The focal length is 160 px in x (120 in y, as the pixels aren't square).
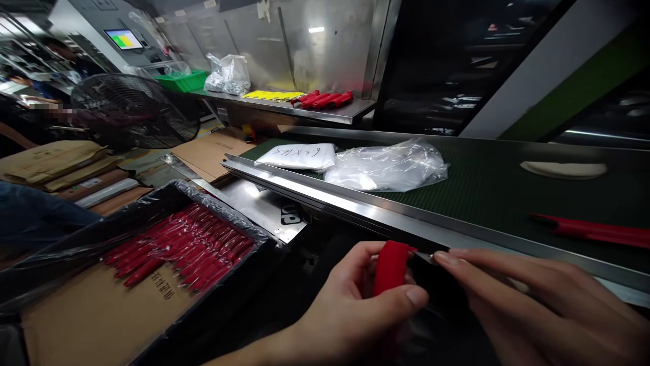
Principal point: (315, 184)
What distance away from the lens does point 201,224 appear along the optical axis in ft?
1.939

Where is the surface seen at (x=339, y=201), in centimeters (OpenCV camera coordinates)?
(5.3, 5.1, 35.7)

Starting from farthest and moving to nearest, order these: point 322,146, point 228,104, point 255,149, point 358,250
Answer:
point 228,104, point 255,149, point 322,146, point 358,250

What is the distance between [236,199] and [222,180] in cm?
15.2

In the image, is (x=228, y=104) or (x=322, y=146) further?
(x=228, y=104)

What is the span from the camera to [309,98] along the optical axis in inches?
19.44

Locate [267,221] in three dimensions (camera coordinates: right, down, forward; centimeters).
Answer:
(-18.4, 19.2, 62.3)

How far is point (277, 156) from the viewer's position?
19.37 inches

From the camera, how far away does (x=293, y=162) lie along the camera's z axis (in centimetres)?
46.3

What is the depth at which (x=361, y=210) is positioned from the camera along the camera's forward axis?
0.323 m

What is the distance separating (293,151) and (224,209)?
0.307 m

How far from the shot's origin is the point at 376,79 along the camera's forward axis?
0.429 meters

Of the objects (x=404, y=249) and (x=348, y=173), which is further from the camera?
(x=348, y=173)

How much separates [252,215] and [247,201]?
97 mm

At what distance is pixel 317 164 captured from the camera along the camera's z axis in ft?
1.467

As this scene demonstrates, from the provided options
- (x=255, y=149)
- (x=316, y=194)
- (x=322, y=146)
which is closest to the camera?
(x=316, y=194)

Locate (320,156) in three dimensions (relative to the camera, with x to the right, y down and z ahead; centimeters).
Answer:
(1.6, -10.9, 47.9)

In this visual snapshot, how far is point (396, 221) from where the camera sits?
286mm

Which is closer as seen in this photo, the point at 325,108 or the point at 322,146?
the point at 325,108

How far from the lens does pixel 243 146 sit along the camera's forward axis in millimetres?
922

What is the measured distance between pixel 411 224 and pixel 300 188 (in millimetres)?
256

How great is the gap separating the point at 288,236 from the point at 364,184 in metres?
0.380

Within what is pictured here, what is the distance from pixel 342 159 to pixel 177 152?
3.506 ft
